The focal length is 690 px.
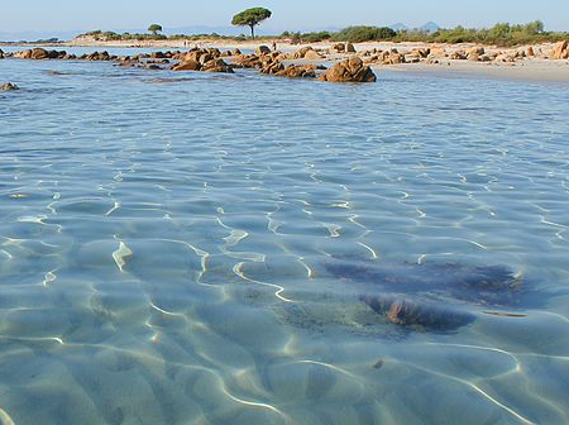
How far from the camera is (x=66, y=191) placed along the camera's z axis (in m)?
7.05

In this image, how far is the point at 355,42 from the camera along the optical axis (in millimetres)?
60352

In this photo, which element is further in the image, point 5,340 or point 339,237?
point 339,237

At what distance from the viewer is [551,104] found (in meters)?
18.1

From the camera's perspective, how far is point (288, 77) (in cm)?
3000

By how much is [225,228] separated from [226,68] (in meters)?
28.6

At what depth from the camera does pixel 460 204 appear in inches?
275

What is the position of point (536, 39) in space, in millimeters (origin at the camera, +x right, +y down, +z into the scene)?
(16774, -11463, 48069)

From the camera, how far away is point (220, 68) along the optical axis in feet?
110

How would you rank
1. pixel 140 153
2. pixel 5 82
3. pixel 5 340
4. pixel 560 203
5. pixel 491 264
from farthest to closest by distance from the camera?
pixel 5 82 > pixel 140 153 > pixel 560 203 > pixel 491 264 > pixel 5 340

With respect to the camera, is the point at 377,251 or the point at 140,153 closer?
the point at 377,251

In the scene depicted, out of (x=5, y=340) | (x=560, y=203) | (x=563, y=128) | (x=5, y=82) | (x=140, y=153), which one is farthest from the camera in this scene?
(x=5, y=82)

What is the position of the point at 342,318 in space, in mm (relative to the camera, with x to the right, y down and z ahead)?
(333, 620, 4014)

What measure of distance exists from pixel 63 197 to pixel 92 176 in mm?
1250

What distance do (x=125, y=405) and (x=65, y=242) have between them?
2510 millimetres

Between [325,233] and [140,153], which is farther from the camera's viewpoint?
[140,153]

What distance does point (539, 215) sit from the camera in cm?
658

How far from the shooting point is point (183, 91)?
72.5 ft

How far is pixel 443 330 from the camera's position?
3917mm

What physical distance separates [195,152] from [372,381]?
278 inches

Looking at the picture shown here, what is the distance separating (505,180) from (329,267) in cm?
419

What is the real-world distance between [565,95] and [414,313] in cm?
1844

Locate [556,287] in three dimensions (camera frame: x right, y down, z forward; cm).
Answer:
(179, 50, 466)
